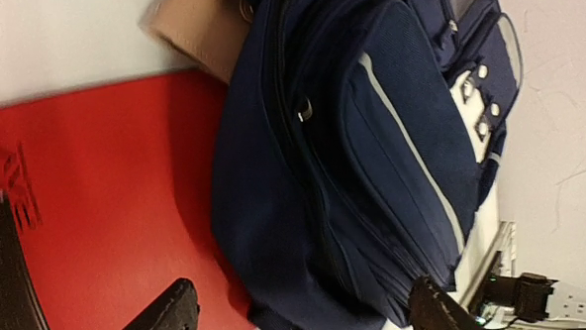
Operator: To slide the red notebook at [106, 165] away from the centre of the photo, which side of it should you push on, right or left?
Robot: Right.
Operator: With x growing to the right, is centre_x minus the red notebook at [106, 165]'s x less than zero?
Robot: No.
